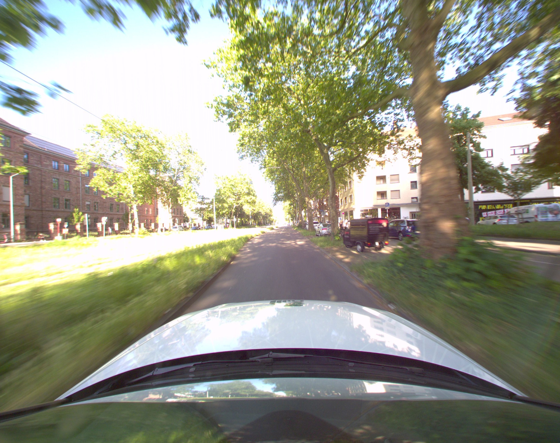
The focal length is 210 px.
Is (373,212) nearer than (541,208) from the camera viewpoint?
No

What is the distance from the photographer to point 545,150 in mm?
10780

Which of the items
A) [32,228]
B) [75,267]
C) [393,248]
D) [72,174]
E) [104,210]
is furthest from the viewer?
[104,210]

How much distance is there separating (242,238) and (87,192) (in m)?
53.0

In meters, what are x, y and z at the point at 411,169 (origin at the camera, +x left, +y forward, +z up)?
(-23.18, 38.06, 9.04)

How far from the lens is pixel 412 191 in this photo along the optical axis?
38.0 meters

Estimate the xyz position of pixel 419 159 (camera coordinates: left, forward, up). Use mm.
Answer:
(-3108, 4807, 1381)

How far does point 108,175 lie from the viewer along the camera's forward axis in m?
31.0

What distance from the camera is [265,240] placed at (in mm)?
18683

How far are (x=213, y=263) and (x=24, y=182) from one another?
45.3 meters

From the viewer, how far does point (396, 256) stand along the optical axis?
4.84m

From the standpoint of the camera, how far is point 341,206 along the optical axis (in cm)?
5127

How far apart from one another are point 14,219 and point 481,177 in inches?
2390

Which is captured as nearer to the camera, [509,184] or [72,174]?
[509,184]

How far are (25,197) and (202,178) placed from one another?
27.2m

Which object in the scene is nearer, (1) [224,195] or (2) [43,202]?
(2) [43,202]

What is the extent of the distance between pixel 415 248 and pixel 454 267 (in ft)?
4.10

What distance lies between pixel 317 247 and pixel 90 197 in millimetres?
59406

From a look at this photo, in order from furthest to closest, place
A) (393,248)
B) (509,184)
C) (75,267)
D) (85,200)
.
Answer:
(85,200)
(509,184)
(75,267)
(393,248)

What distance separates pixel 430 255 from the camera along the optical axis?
4405 mm

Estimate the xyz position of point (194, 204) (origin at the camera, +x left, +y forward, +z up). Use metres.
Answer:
(13.03, 30.43, 2.32)

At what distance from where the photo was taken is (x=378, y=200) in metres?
39.6

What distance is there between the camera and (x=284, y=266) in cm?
728
